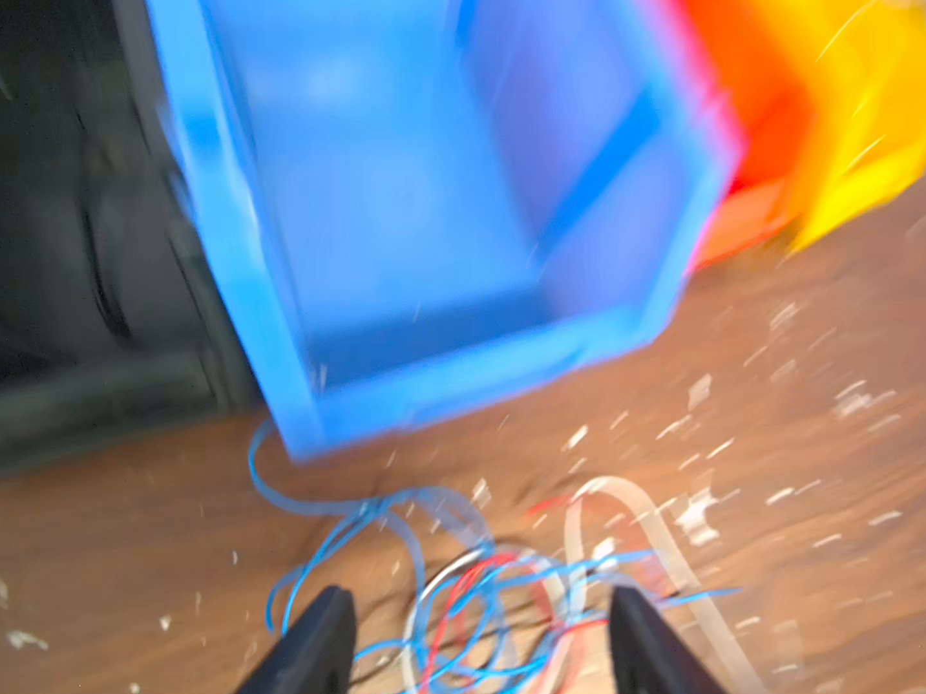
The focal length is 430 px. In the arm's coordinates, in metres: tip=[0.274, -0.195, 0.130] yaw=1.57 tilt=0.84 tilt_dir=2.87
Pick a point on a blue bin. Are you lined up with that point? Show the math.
Blue bin: pixel (459, 157)
Spot straight below the gripper: (405, 553)
Offset right in the image ~ 0.020 m
Offset up in the image ~ 0.197 m
Image right, in the arm's axes = (cos(yaw), sin(yaw)) = (cos(1.57), sin(1.57)) = (0.001, 1.000)
Image up, in the arm's axes = (-sin(yaw), cos(yaw)) = (-1.000, 0.001)
Move = offset right * image right + offset up * image up = 0.020 * (0.001, 1.000) + 0.197 * (-1.000, 0.001) = (-0.197, 0.020) m
Goal = tip + move = (0.274, -0.195) + (-0.197, 0.020) = (0.077, -0.175) m
Distance to move = sqrt((-0.197)**2 + 0.020**2) = 0.198 m
Lined up (within 0.02 m)? 0.198 >= 0.02, so no
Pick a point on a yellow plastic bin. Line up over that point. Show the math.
Yellow plastic bin: pixel (872, 39)
Spot straight below the gripper: (405, 553)
Offset right in the image ~ 0.284 m
Offset up in the image ~ 0.295 m
Image right, in the arm's axes = (cos(yaw), sin(yaw)) = (cos(1.57), sin(1.57)) = (0.001, 1.000)
Image up, in the arm's axes = (-sin(yaw), cos(yaw)) = (-1.000, 0.001)
Move = offset right * image right + offset up * image up = 0.284 * (0.001, 1.000) + 0.295 * (-1.000, 0.001) = (-0.295, 0.284) m
Goal = tip + move = (0.274, -0.195) + (-0.295, 0.284) = (-0.021, 0.089) m
Distance to move = sqrt((-0.295)**2 + 0.284**2) = 0.409 m
Lined up already (within 0.02 m)? 0.409 >= 0.02, so no
